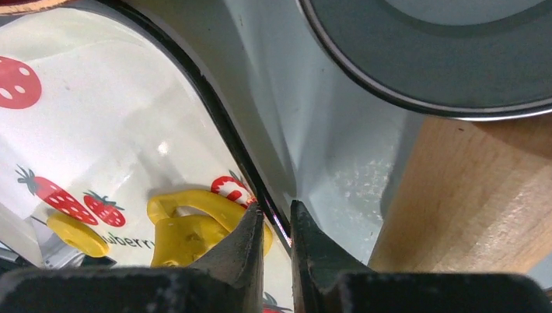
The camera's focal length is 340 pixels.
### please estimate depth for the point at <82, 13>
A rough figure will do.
Approximately 11cm.

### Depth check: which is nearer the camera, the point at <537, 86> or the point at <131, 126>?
The point at <537, 86>.

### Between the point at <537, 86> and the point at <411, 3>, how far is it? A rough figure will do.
Approximately 4cm.

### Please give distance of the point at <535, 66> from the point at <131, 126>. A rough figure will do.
Approximately 15cm.

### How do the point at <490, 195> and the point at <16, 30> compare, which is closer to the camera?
The point at <490, 195>.

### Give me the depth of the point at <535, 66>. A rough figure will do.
Approximately 6cm.

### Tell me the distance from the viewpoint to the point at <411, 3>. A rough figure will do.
Approximately 8cm.

